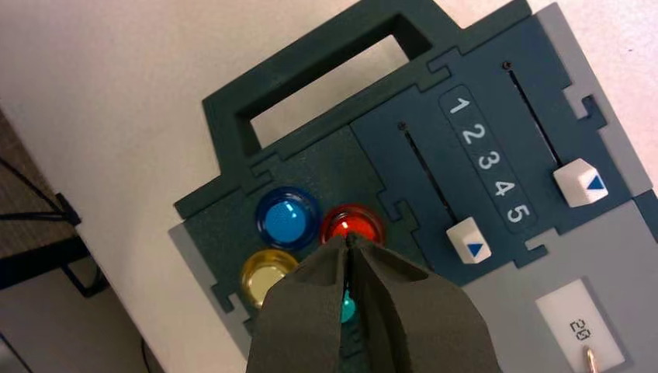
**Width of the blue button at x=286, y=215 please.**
roughly 2.0 cm

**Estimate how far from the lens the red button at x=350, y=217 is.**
roughly 15.8 cm

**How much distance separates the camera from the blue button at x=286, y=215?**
roughly 15.8 cm

